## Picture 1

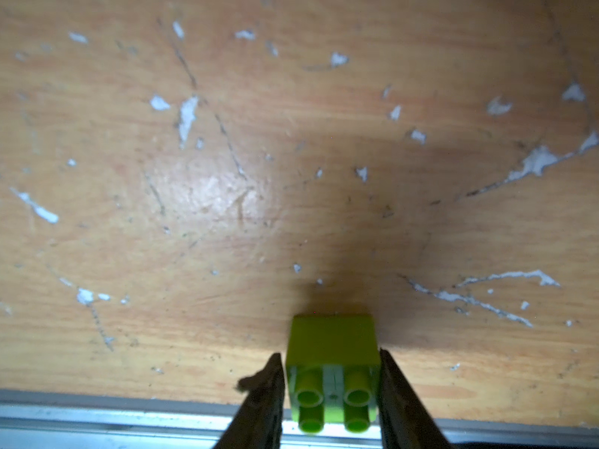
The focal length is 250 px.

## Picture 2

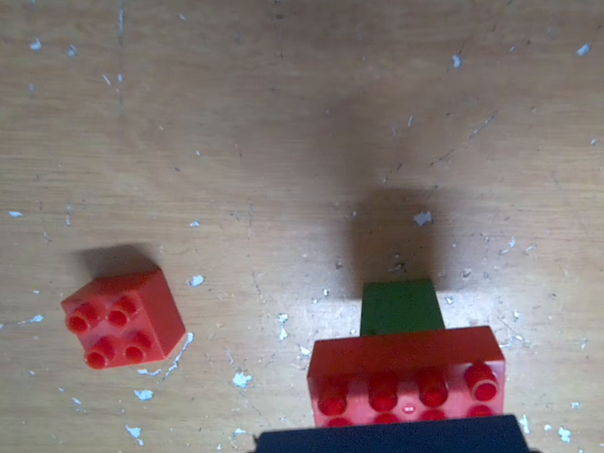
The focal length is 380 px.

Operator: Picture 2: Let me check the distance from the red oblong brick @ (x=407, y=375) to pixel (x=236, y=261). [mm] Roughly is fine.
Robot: About 92 mm.
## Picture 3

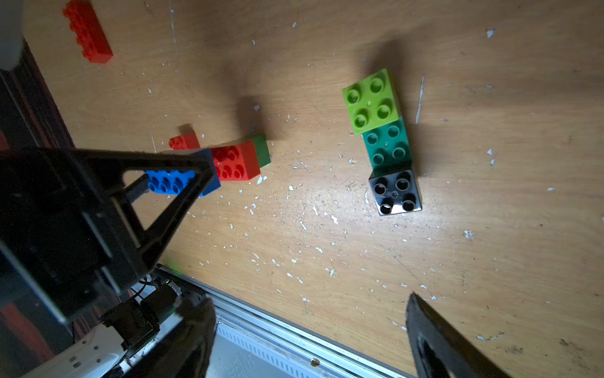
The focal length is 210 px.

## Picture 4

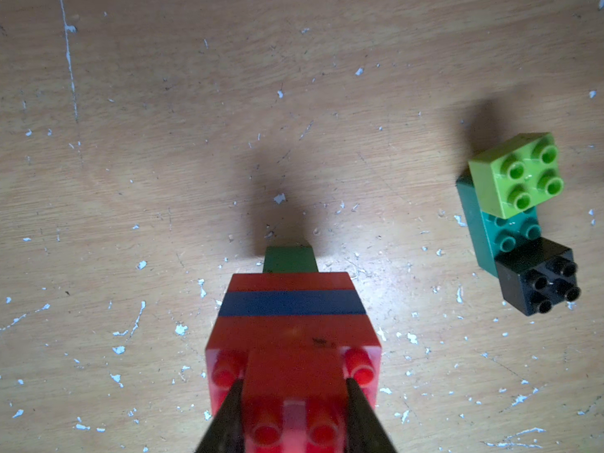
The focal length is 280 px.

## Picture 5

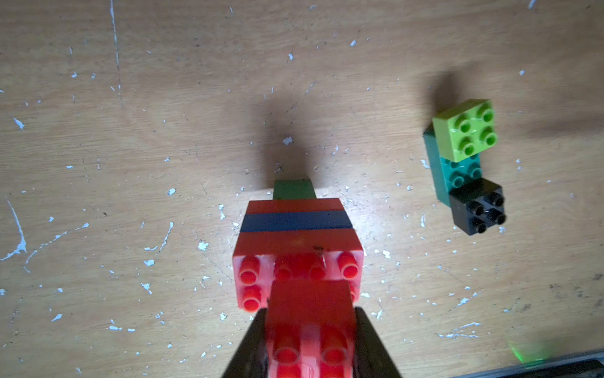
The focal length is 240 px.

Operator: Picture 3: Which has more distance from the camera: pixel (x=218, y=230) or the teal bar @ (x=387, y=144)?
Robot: Pixel (x=218, y=230).
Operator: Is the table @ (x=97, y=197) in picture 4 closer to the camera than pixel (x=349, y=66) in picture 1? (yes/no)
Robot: No.
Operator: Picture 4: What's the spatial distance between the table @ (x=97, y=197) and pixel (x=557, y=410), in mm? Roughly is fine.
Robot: About 400 mm.
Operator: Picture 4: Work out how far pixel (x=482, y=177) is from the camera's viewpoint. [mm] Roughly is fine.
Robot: About 160 mm.
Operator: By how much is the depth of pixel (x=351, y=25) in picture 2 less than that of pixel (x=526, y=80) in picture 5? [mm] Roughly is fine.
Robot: 57 mm.
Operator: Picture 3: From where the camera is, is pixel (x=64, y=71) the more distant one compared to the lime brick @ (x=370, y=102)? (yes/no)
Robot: Yes.
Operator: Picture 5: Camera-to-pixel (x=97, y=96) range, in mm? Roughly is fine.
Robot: About 169 mm.
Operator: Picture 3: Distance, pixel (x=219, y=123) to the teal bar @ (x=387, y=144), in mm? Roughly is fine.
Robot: About 201 mm.
